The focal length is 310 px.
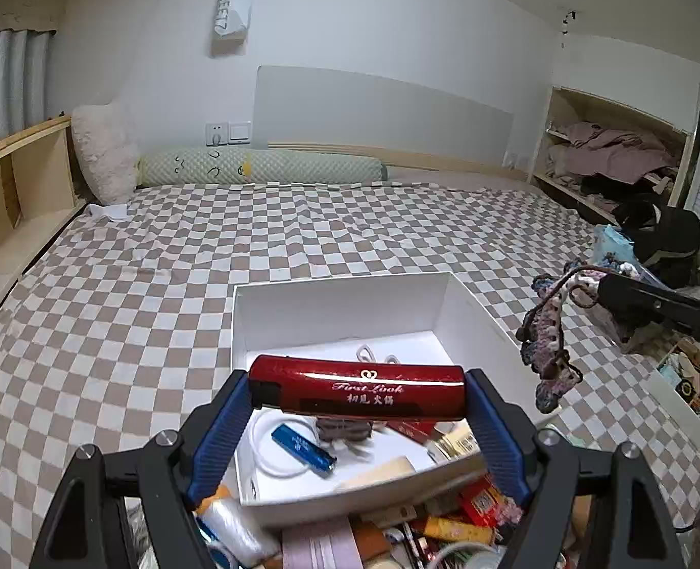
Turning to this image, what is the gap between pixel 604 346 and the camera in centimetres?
51.0

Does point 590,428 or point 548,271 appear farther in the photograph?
point 548,271

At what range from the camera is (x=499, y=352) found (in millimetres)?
354

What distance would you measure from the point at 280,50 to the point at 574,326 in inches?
47.27

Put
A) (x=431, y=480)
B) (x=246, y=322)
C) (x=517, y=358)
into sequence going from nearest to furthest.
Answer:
(x=431, y=480), (x=517, y=358), (x=246, y=322)

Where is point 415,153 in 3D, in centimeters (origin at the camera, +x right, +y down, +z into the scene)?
(27.7, -55.3, 123.1)

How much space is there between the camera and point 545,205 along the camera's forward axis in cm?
118.9

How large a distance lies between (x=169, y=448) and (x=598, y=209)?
160.8 centimetres

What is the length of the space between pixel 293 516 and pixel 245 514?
55 millimetres

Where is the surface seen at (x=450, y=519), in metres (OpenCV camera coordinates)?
(0.104, 0.245, 0.248)

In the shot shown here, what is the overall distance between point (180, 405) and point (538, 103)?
1812 millimetres

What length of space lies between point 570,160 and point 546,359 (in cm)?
151.3

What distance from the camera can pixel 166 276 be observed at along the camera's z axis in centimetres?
52.9

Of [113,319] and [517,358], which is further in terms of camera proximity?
[113,319]

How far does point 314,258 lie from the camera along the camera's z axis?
638 mm

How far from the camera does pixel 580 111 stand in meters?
1.209

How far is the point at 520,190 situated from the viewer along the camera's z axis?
1.286 m

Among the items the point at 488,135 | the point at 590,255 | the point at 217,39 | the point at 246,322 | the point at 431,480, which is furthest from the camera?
the point at 488,135

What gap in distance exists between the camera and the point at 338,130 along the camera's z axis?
3.586ft

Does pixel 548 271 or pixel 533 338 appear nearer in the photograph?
pixel 533 338

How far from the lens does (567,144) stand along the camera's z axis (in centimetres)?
122.2

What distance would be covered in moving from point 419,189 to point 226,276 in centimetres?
78.8

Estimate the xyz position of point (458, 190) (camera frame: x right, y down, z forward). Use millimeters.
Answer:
(421, -368, 1140)
